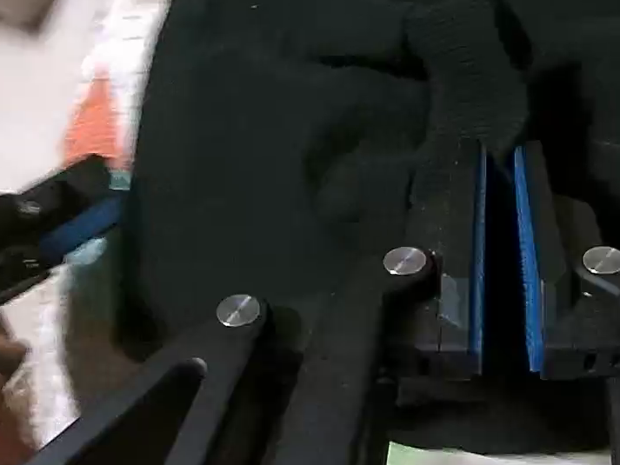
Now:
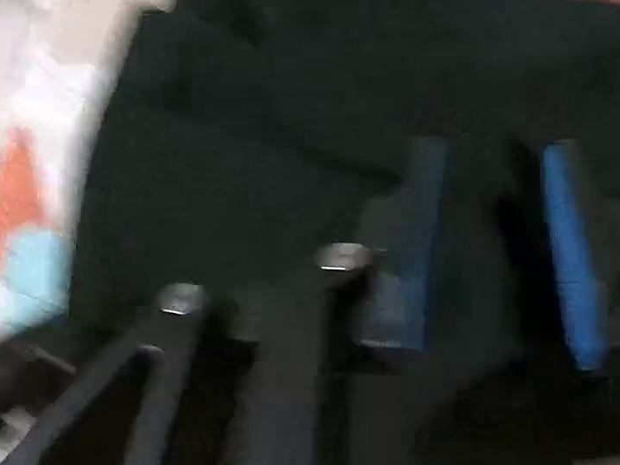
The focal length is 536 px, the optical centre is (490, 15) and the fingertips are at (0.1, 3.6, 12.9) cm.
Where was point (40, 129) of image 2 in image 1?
[117, 70]
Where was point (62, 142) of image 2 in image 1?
[134, 81]
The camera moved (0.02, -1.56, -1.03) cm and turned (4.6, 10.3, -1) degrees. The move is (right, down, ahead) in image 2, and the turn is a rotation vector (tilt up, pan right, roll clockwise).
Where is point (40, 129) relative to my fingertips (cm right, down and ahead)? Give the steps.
Same point in image 1: (117, 70)
Lens distortion: too large to triangulate
Depth by eye ≈ 21.1 cm
Right of the camera ≈ -24.7 cm
Down from the camera ≈ 6.2 cm
Offset = (right, down, depth) - fingertips = (-24.7, 6.2, 21.1) - (0.1, 3.6, 12.9) = (-24.8, 2.6, 8.2) cm
Between the fingers? no
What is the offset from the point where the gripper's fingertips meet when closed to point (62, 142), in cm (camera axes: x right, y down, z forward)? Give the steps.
Same point in image 1: (134, 81)
Lens distortion: too large to triangulate
Depth by eye ≈ 20.5 cm
Right of the camera ≈ -22.1 cm
Down from the camera ≈ 6.6 cm
Offset = (right, down, depth) - fingertips = (-22.1, 6.6, 20.5) - (0.1, 3.6, 12.9) = (-22.2, 3.0, 7.6) cm
Between the fingers? no
